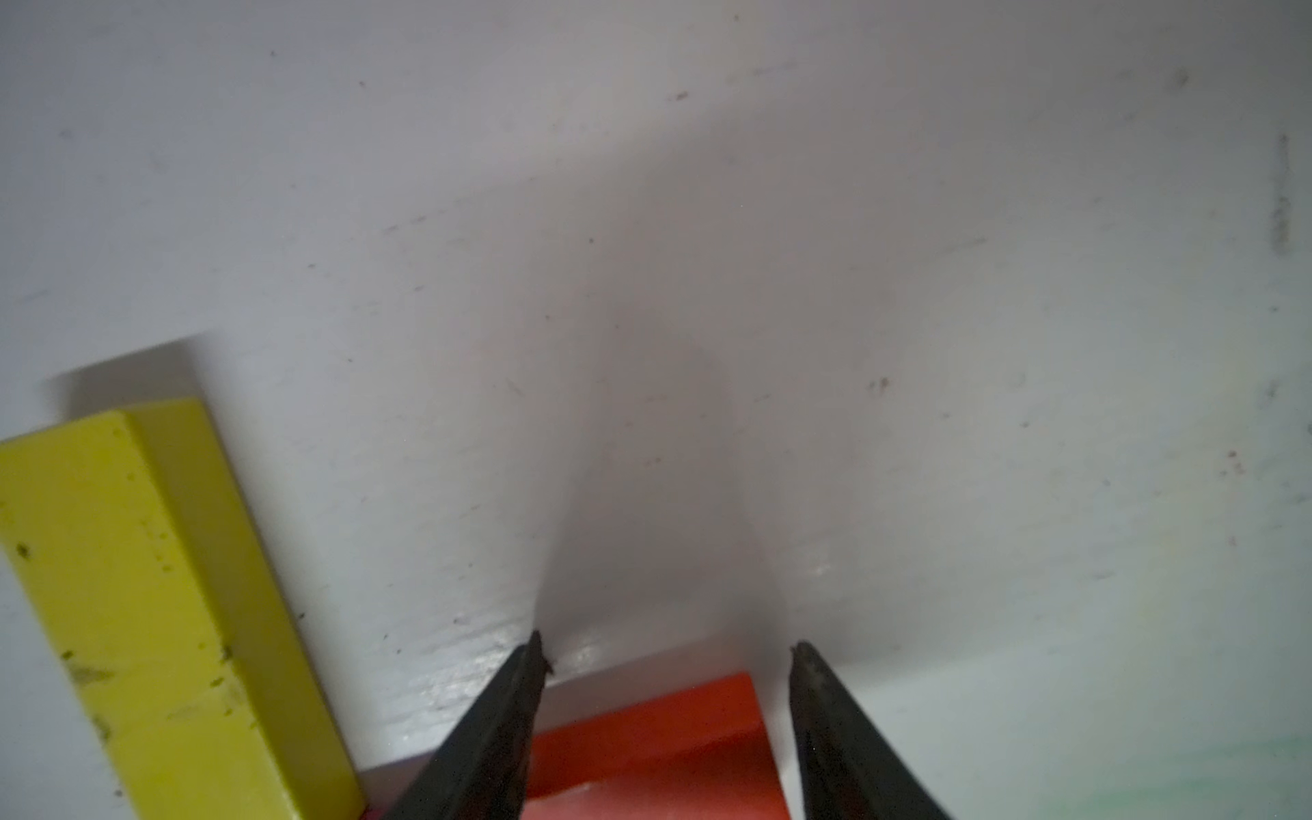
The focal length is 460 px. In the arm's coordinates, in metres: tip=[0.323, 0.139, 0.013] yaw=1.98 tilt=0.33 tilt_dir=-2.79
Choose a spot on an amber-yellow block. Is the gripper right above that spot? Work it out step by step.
Amber-yellow block: pixel (130, 542)
Going straight down, the gripper lands at: (655, 657)
Gap right in the image ≈ -0.088 m
Gap up in the image ≈ 0.031 m
Image right, in the arm's axes = (cos(yaw), sin(yaw)) = (cos(1.98), sin(1.98)) = (-0.398, 0.917)
Image up, in the arm's axes = (-sin(yaw), cos(yaw)) = (-0.917, -0.398)
Move = gap right · image right + gap up · image up = -0.088 · (-0.398, 0.917) + 0.031 · (-0.917, -0.398) = (0.007, -0.093) m
New position = tip + move = (0.323, 0.139) + (0.007, -0.093) = (0.330, 0.046) m
Length of the move = √(0.007² + (-0.093)²) = 0.093 m
Lined up (within 0.02 m)? 0.093 ≥ 0.02, so no
